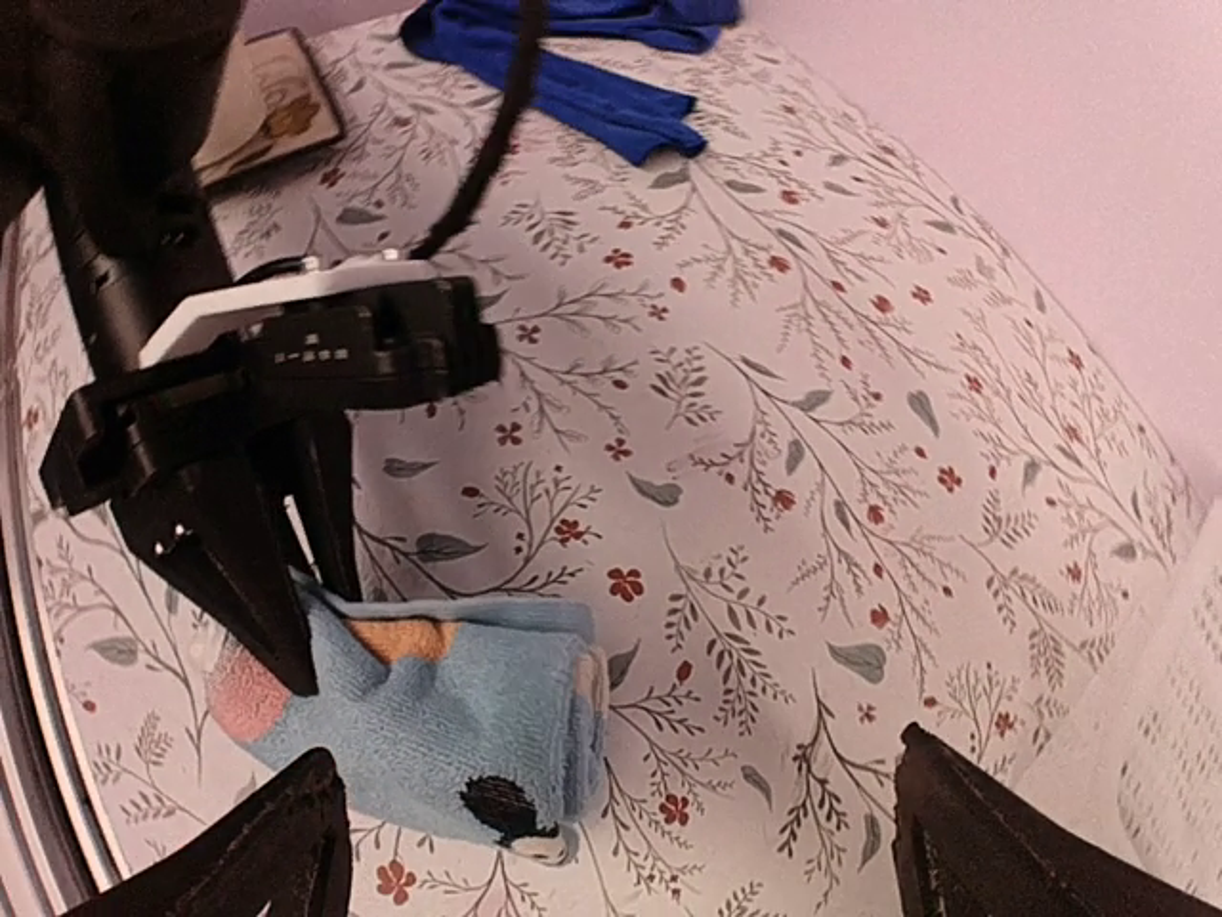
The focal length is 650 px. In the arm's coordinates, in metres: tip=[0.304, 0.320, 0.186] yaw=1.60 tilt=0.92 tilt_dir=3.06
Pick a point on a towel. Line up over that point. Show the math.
Towel: pixel (455, 711)
Going straight down, the gripper lands at: (585, 778)
Gap right in the image ~ -0.034 m
Gap up in the image ~ 0.016 m
Image right, in the arm's axes = (cos(yaw), sin(yaw)) = (cos(1.60), sin(1.60)) = (-0.029, 1.000)
Image up, in the arm's axes = (-sin(yaw), cos(yaw)) = (-1.000, -0.029)
Move = gap right * image right + gap up * image up = -0.034 * (-0.029, 1.000) + 0.016 * (-1.000, -0.029) = (-0.015, -0.034) m
Goal = tip + move = (0.304, 0.320) + (-0.015, -0.034) = (0.289, 0.286) m
Length of the move = sqrt((-0.015)**2 + (-0.034)**2) = 0.037 m
Lined up before moving (within 0.02 m)? 0.037 >= 0.02, so no
